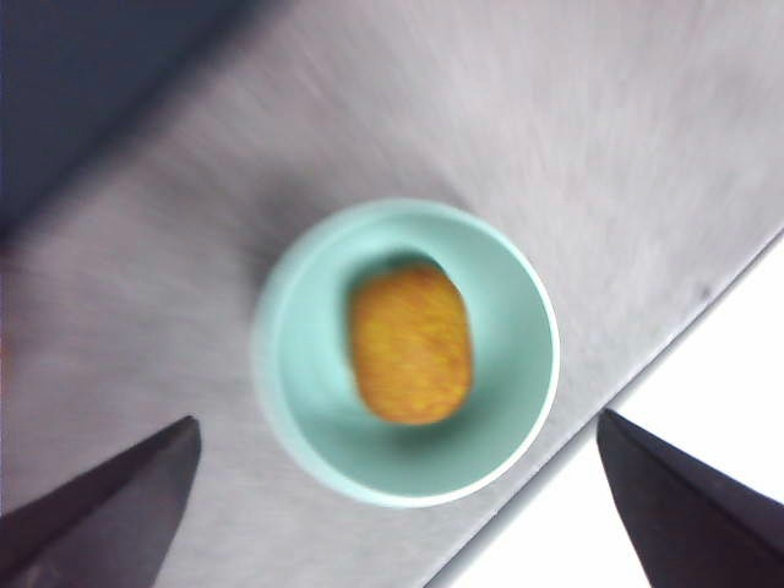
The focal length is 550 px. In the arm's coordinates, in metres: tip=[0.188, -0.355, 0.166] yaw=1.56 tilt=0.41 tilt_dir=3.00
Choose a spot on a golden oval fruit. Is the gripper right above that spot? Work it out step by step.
Golden oval fruit: at (410, 343)
Where the gripper would land: (389, 378)
Error right in the image ~ 0.008 m
Error up in the image ~ 0.014 m
Image right, in the arm's axes = (cos(yaw), sin(yaw)) = (cos(1.56), sin(1.56)) = (0.011, 1.000)
Image up, in the arm's axes = (-sin(yaw), cos(yaw)) = (-1.000, 0.011)
Move = error right * image right + error up * image up = 0.008 * (0.011, 1.000) + 0.014 * (-1.000, 0.011) = (-0.014, 0.008) m
Goal = tip + move = (0.188, -0.355) + (-0.014, 0.008) = (0.174, -0.347) m
Length of the move = sqrt((-0.014)**2 + 0.008**2) = 0.016 m
Lined up (within 0.02 m)? 0.016 < 0.02, so yes
